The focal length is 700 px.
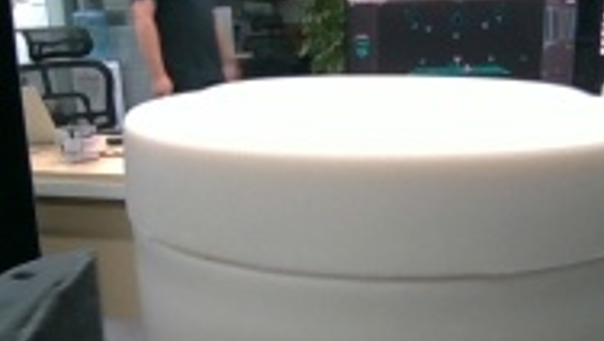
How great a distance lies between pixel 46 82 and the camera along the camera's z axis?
2.665 meters

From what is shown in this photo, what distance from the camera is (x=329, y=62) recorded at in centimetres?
404.2

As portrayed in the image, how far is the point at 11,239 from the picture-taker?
1.358 meters

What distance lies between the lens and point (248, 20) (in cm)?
513.1

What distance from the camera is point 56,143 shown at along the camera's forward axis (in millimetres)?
2025

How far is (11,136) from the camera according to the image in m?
1.323

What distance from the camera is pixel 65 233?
1786 mm

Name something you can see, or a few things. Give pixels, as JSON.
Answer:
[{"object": "white-lidded jar", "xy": [396, 336]}]
